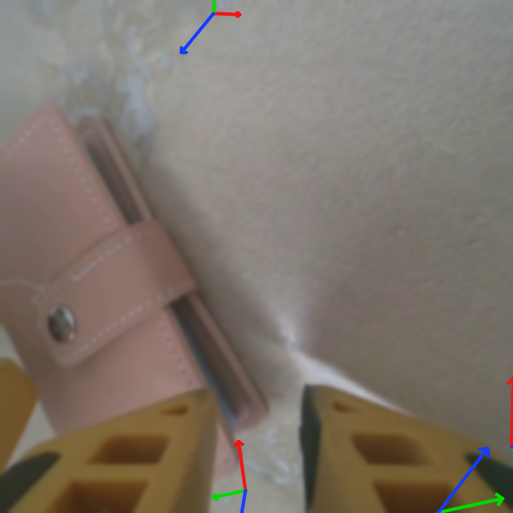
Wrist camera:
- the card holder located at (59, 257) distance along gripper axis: 3.3 centimeters
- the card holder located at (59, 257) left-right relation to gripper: left
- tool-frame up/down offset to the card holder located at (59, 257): 2.0 centimeters up
